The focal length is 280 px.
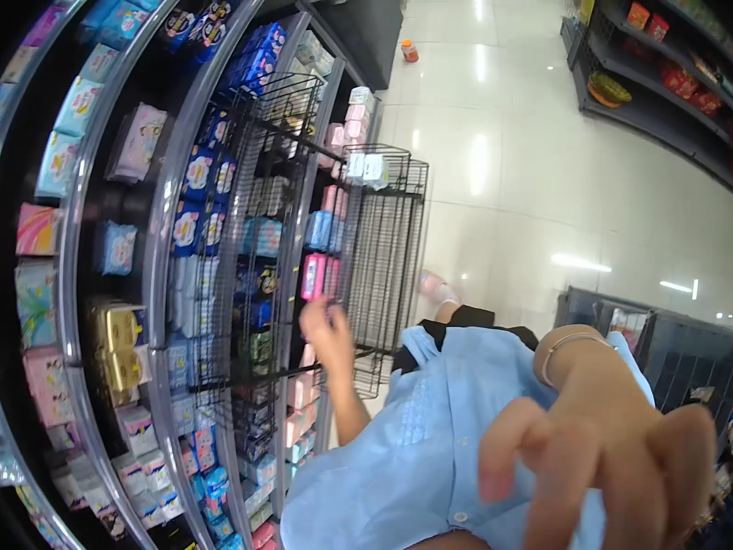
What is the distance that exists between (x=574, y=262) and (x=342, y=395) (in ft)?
4.282

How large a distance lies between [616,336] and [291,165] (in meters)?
1.032

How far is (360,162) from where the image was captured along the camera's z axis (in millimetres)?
941

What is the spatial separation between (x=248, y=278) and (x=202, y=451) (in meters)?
0.630

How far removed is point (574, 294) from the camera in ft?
3.250

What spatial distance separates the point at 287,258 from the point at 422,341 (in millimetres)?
673

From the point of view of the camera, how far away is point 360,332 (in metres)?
1.244

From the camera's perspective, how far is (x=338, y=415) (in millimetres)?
411

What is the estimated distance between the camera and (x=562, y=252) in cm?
112.2

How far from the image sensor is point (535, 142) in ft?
3.405

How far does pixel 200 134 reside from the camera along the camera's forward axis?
67.2cm

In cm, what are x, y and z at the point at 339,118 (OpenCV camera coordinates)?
(-13.9, -76.1, 122.0)

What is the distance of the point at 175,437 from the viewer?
1.719 ft

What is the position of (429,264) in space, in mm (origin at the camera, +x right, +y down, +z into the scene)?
(306, -50, 1345)

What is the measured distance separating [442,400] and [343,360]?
0.630ft

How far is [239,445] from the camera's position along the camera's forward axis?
95.1 centimetres

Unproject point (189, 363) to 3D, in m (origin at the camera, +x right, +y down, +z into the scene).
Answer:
(-0.497, 0.240, 0.644)

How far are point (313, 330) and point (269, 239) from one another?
0.613 meters
